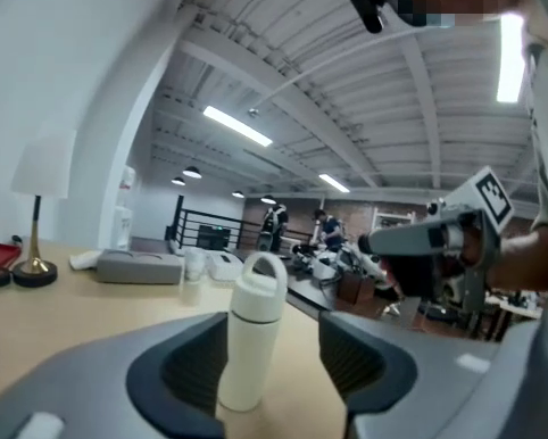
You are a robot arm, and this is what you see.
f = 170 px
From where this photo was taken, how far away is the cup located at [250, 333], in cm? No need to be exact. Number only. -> 13
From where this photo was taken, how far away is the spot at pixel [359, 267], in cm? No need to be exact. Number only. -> 82
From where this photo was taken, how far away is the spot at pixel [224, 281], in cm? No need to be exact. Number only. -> 60
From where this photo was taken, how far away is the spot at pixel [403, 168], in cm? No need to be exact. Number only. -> 319
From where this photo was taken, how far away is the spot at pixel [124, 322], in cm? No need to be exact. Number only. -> 23
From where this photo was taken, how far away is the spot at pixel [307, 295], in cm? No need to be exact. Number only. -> 63
